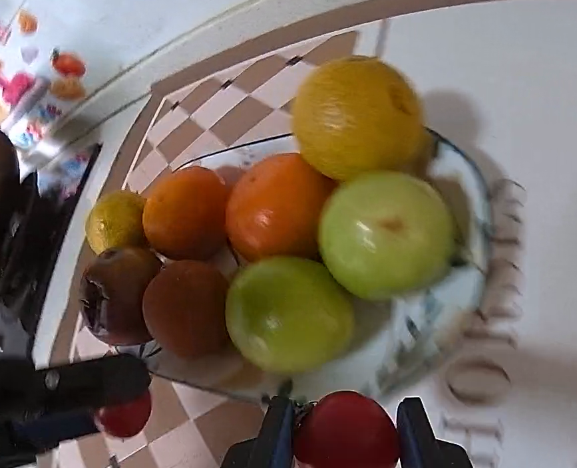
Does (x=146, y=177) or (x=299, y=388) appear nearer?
(x=299, y=388)

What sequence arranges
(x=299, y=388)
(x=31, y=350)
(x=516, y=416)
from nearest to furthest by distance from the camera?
(x=516, y=416)
(x=299, y=388)
(x=31, y=350)

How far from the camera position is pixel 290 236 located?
197 mm

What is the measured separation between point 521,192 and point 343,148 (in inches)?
3.74

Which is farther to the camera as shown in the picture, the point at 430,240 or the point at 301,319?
the point at 301,319

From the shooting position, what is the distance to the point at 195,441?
234mm

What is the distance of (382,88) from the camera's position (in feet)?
0.542

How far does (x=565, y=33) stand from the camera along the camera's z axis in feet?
0.685

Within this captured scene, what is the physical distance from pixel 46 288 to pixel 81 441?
241 mm

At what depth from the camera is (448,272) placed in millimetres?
173

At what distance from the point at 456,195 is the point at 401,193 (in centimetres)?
5.0

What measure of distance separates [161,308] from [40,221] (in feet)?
1.466

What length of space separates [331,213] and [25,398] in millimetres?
144

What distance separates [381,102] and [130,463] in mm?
294

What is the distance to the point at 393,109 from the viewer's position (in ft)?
0.542

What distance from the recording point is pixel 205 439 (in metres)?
0.231

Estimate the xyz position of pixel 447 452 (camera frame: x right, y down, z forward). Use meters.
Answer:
(0.035, 0.048, 0.077)

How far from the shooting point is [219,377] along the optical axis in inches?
8.41

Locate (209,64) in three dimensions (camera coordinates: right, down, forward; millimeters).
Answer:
(-96, -199, 446)

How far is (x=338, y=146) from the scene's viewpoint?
0.175 m

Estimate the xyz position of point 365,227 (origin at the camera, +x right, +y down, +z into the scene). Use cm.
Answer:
(2.8, -0.2, 14.7)

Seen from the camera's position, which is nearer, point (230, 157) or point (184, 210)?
point (184, 210)

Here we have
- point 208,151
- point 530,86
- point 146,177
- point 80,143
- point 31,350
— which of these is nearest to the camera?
point 530,86
